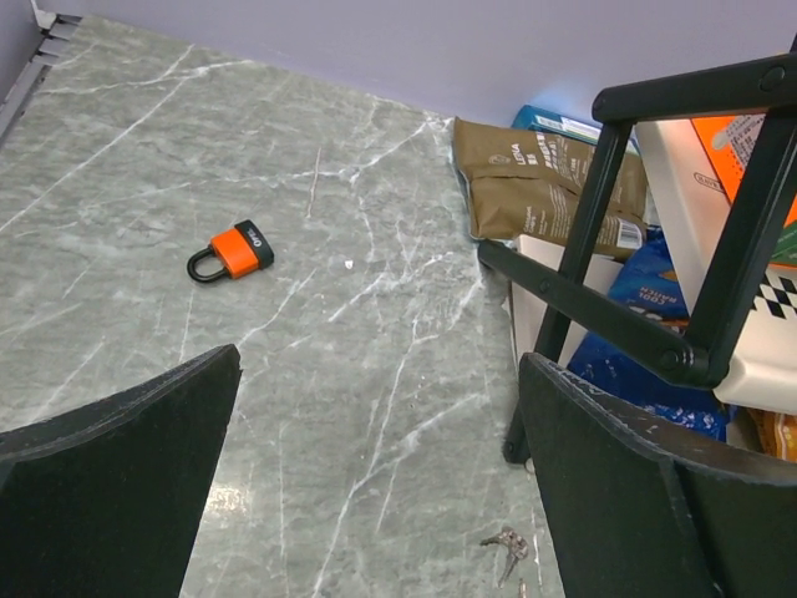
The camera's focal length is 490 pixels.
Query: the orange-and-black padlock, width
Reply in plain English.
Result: The span of the orange-and-black padlock from edge to edge is 4.5cm.
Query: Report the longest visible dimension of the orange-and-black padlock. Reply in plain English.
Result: Measured along its longest side, the orange-and-black padlock is about 7.1cm.
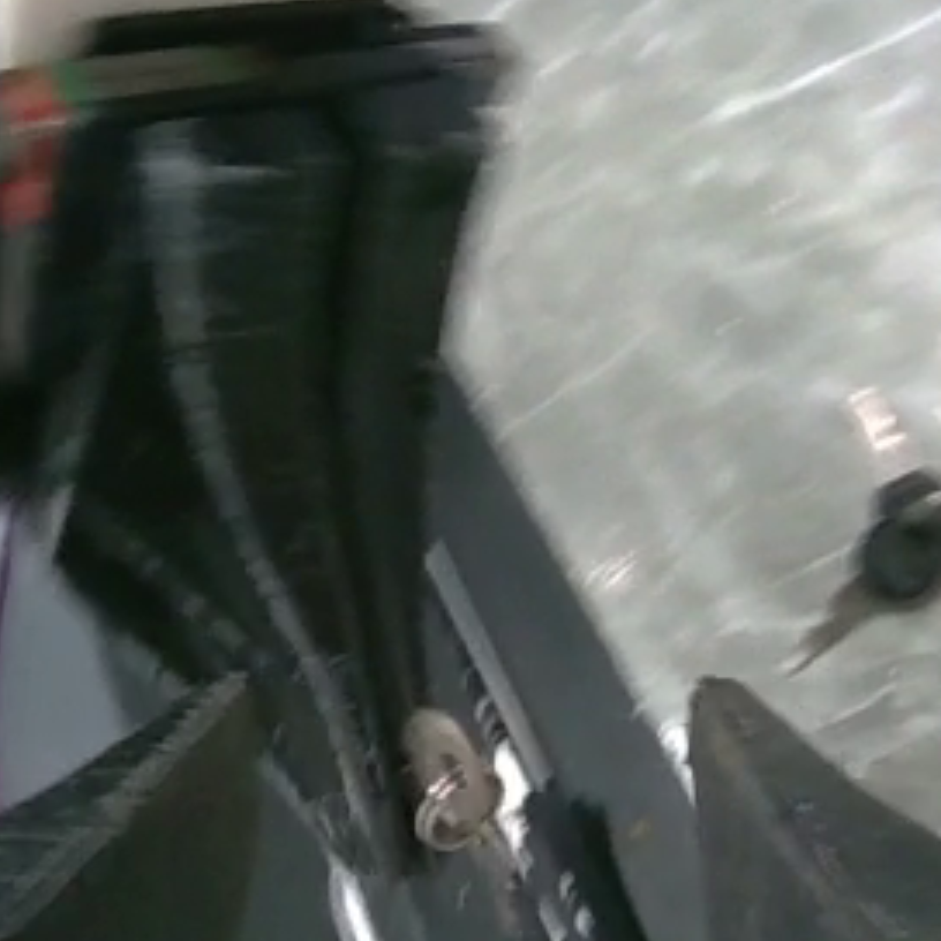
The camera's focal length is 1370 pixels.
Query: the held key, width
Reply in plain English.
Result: The span of the held key from edge to edge is 1.3cm.
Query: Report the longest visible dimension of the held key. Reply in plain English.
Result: Measured along its longest side, the held key is about 2.2cm.
